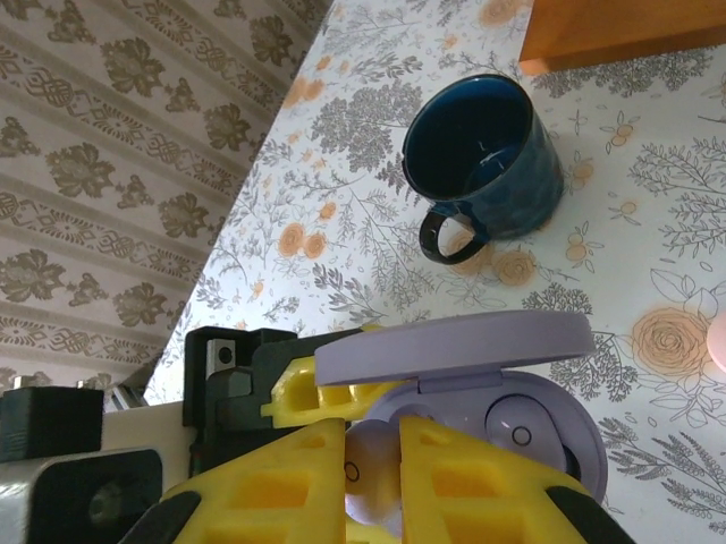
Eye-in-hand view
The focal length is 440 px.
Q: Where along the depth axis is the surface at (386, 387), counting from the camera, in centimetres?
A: The camera is 12.2 centimetres from the surface at (386, 387).
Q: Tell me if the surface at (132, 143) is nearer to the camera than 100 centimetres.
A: yes
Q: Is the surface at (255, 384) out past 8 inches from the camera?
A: no
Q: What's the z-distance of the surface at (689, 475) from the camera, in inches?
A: Roughly 9.0 inches.
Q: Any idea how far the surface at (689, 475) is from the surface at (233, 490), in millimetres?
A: It's about 261 millimetres.
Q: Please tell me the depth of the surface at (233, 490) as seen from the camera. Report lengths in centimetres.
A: 6.4 centimetres, roughly.
